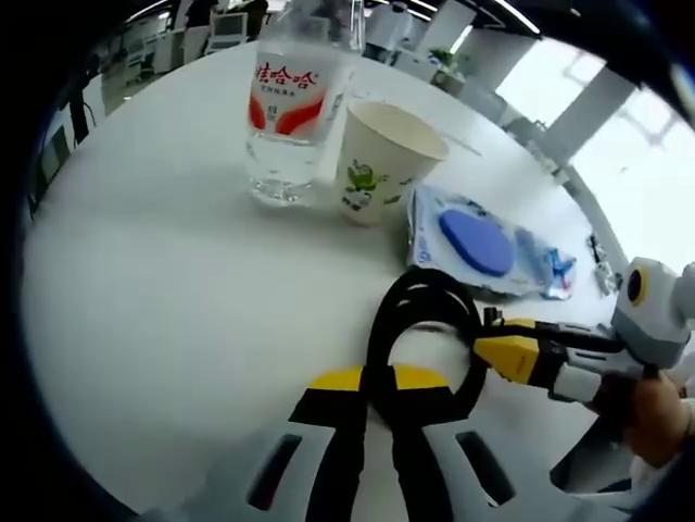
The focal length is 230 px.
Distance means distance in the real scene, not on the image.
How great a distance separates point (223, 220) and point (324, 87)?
0.370ft

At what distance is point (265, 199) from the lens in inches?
6.14

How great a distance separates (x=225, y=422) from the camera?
0.281ft

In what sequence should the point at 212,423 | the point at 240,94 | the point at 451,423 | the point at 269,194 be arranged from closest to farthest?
the point at 451,423, the point at 212,423, the point at 269,194, the point at 240,94

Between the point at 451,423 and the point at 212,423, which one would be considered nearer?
the point at 451,423

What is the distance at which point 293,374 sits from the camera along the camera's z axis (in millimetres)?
115

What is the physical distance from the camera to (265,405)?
0.10 meters

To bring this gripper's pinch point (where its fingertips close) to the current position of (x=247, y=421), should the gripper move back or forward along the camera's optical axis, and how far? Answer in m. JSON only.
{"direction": "back", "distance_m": 0.033}

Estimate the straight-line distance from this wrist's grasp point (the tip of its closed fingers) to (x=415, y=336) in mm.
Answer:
46

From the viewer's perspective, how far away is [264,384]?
10.6cm

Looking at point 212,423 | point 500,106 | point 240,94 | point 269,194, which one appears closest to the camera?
point 212,423

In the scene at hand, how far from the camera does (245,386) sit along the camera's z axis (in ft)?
0.33

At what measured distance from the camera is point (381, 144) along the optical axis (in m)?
0.12

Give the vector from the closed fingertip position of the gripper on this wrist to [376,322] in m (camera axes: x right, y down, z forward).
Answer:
(0.007, -0.018, 0.013)

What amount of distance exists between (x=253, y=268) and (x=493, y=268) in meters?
0.21

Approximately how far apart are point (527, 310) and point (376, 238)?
0.20 metres

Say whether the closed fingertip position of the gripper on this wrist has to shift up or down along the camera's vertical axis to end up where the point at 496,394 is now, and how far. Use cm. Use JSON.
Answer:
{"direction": "down", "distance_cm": 5.9}

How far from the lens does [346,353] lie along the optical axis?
13.2 centimetres

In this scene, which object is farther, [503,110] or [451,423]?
[503,110]

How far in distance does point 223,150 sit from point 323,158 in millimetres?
103

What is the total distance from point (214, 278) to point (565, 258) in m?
0.56

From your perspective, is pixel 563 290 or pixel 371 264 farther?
pixel 563 290

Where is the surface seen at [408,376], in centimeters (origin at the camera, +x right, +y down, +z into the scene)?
(1.7, 4.8, 9.3)

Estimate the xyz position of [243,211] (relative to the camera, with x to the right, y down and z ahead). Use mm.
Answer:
(-93, -42, 149)

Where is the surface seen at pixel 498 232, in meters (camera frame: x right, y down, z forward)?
(0.159, -0.044, 0.249)

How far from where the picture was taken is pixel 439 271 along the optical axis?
161 millimetres

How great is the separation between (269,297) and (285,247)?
3.7 cm
